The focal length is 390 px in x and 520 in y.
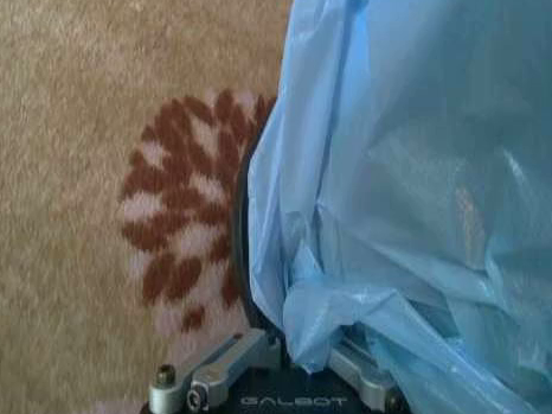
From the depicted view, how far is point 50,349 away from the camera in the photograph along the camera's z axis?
9.55 inches

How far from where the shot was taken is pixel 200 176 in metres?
0.332

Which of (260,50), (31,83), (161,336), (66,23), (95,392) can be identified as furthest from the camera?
(260,50)

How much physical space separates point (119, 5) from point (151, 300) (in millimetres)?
227

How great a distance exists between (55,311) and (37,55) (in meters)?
0.171

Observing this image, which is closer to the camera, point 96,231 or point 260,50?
point 96,231

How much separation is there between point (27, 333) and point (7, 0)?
22.6 cm

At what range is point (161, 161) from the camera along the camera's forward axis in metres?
0.323

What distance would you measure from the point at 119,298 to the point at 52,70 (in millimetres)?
162

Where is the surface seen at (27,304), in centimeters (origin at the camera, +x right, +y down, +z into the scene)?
(-16.3, 4.8, 24.7)

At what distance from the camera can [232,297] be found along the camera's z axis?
0.302m

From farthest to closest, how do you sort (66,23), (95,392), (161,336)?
(66,23) → (161,336) → (95,392)

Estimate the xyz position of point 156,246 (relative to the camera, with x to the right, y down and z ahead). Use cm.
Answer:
(-9.2, 2.2, 29.4)

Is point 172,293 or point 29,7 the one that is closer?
point 172,293

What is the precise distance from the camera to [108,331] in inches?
10.21

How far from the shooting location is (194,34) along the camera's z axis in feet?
1.281

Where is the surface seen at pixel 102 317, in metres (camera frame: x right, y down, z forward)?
(-0.119, 0.057, 0.261)

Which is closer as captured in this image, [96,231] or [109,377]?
[109,377]

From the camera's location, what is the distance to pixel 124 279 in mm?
276

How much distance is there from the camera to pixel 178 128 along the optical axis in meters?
0.342

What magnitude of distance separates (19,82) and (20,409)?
190 mm

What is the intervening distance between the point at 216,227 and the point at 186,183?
3.8 centimetres

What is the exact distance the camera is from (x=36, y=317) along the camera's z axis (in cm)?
24.6
